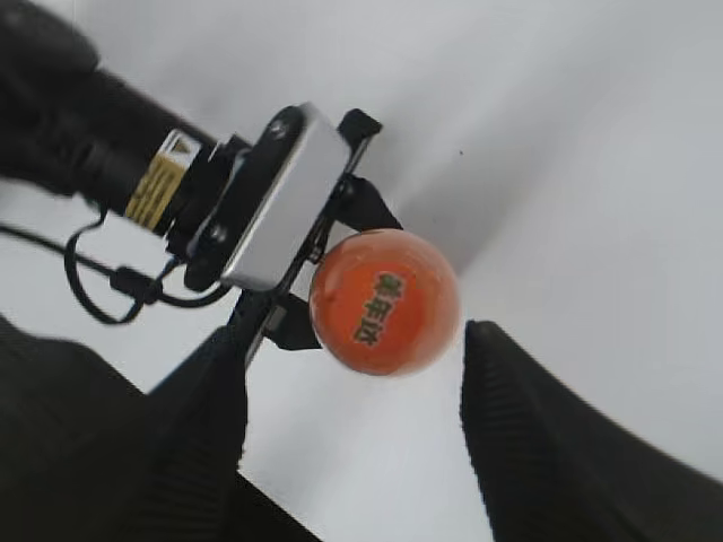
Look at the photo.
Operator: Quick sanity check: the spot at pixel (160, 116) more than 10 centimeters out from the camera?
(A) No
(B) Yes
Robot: B
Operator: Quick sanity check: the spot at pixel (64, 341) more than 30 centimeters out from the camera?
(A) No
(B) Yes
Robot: B
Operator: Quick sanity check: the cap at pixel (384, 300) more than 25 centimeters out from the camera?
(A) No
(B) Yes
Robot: A
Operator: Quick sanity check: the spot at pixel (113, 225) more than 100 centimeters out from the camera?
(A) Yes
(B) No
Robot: B
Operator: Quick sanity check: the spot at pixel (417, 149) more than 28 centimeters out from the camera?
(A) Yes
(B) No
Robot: A
